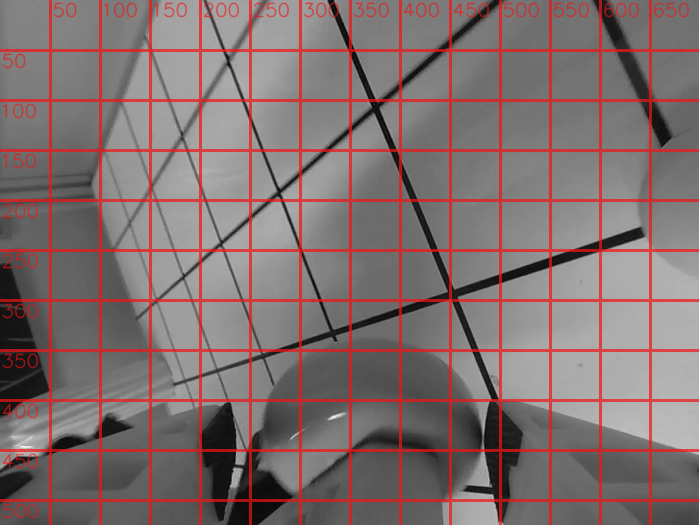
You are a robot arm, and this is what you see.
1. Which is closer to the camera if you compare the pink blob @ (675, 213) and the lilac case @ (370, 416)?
The lilac case.
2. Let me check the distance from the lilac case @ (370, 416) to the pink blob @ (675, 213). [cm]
11 centimeters.
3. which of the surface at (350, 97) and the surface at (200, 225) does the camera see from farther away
The surface at (200, 225).
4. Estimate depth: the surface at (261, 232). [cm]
32 centimeters.
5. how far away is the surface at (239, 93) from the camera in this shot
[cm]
30 centimeters.
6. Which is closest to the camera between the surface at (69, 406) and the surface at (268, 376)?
The surface at (268, 376).
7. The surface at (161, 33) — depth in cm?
36 centimeters.
